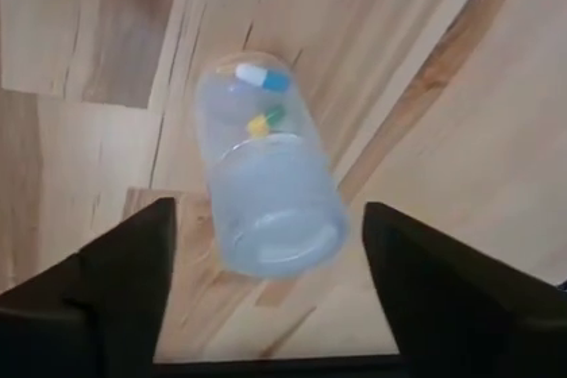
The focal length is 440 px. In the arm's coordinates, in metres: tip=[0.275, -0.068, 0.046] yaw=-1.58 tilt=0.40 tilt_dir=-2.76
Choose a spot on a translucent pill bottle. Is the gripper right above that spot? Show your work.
Translucent pill bottle: pixel (267, 173)
Where the gripper would land: (277, 224)
Offset right in the picture ≈ -0.001 m
Offset up in the picture ≈ 0.009 m
Picture right, in the arm's axes = (cos(yaw), sin(yaw)) = (cos(-1.58), sin(-1.58)) = (-0.009, -1.000)
Picture up, in the arm's axes = (-sin(yaw), cos(yaw)) = (1.000, -0.009)
Move = offset right × picture right + offset up × picture up = -0.001 × (-0.009, -1.000) + 0.009 × (1.000, -0.009) = (0.009, 0.001) m
Target = tip + move = (0.275, -0.068) + (0.009, 0.001) = (0.284, -0.067) m
Length of the move = √(0.009² + 0.001²) = 0.009 m
Lined up (within 0.02 m)? 0.009 < 0.02, so yes
